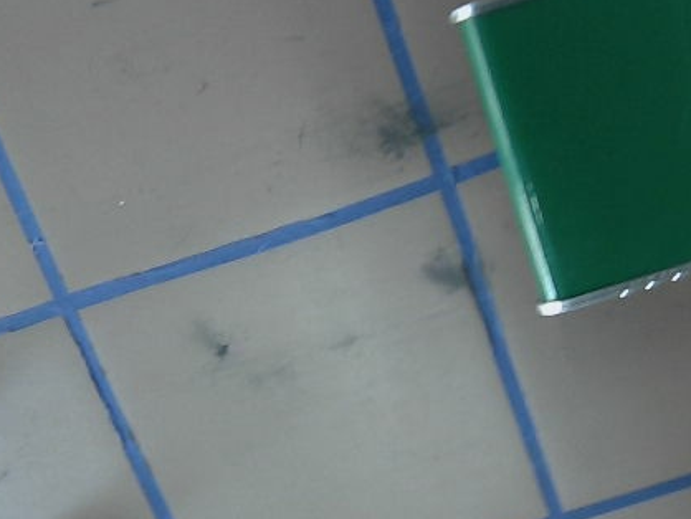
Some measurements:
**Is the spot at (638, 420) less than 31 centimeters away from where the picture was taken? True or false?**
false

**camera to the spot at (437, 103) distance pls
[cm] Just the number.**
44.2

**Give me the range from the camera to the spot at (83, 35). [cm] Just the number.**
45.0

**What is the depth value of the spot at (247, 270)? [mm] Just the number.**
468

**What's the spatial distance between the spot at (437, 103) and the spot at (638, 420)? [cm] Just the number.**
23.6

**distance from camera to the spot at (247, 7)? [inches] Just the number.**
17.3

